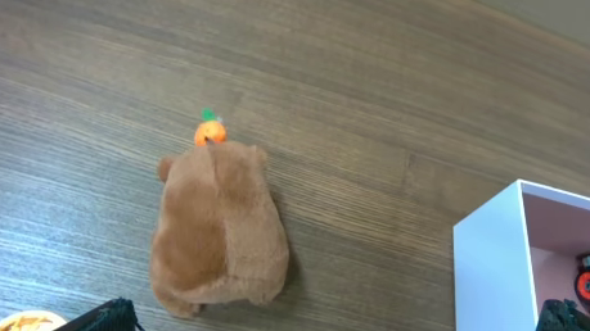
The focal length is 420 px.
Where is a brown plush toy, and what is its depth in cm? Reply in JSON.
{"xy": [219, 259], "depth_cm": 22.1}
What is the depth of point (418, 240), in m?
0.349
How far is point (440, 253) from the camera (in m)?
0.348
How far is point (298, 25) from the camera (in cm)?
43.6
